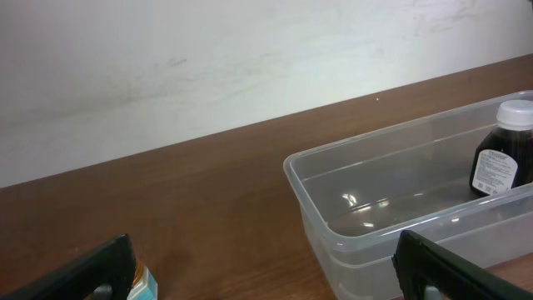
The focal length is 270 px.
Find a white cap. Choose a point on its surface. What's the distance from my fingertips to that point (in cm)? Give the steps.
Where the fingertips would meet: at (264, 246), depth ≈ 9.5 cm
White cap: at (515, 111), depth ≈ 25.8 cm
Forward = object depth - fingertip depth = 25.8 - 9.5 = 16.3 cm
Right of the fingertips ≈ 24.0 cm
Down from the fingertips ≈ -7.2 cm
Total distance = sqrt(forward^2 + right^2 + down^2) = sqrt(16.3^2 + 24.0^2 + (-7.2)^2) = 29.9 cm
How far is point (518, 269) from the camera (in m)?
0.24
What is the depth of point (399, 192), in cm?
34.6
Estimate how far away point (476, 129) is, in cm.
32.8
